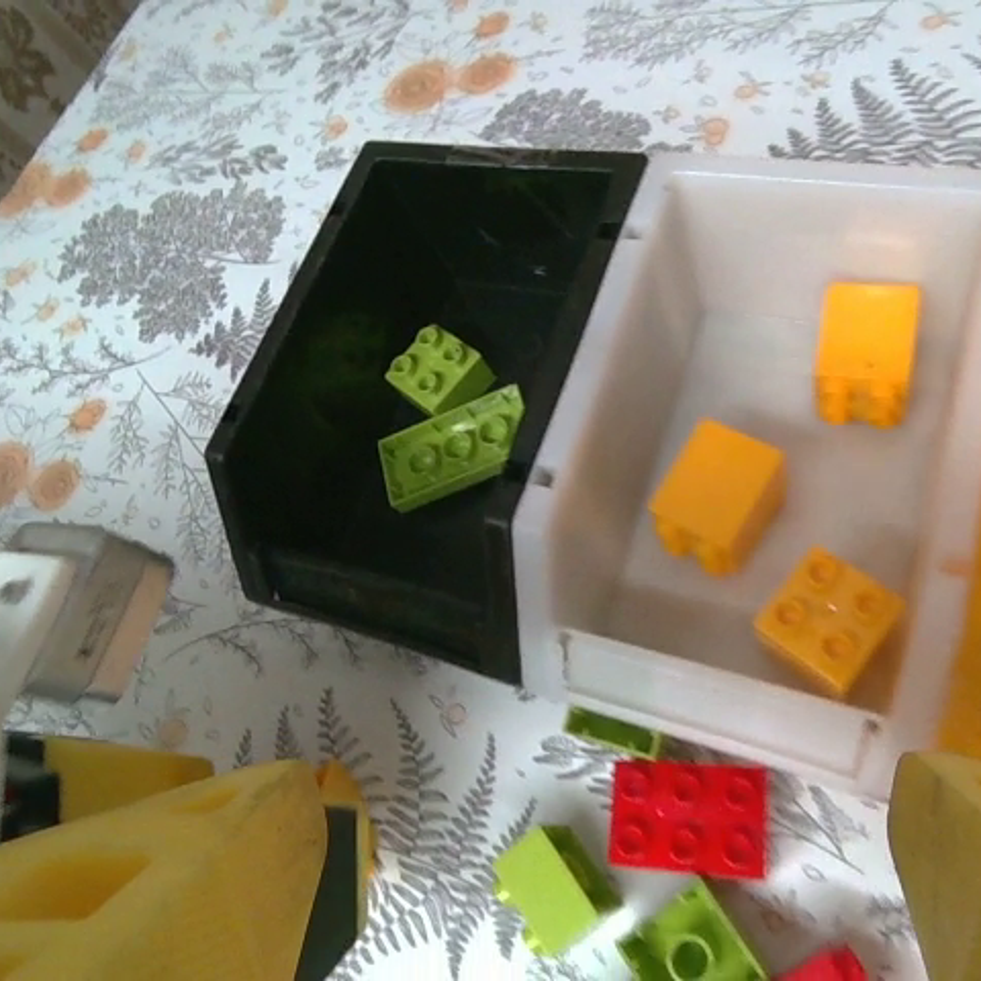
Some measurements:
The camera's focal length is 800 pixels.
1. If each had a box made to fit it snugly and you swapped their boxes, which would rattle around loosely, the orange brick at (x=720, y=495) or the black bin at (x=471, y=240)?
the orange brick
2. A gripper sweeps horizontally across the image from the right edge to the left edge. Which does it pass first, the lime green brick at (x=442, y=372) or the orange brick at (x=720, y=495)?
the orange brick
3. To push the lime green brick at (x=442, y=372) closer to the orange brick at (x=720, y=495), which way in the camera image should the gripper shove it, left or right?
right
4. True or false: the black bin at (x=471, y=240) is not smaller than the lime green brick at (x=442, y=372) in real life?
true
